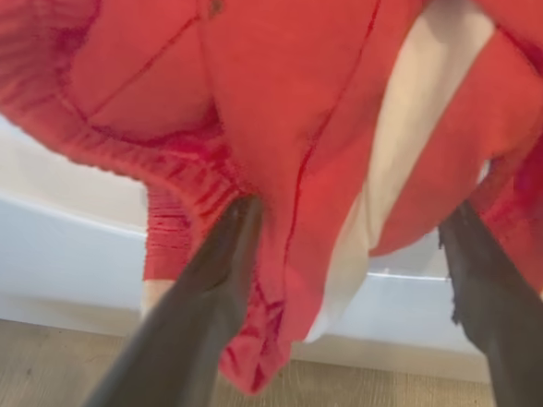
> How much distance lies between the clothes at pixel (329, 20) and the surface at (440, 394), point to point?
About 379 mm.
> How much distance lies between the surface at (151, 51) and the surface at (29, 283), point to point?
About 229 mm.
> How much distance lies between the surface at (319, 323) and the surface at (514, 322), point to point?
About 58 mm.
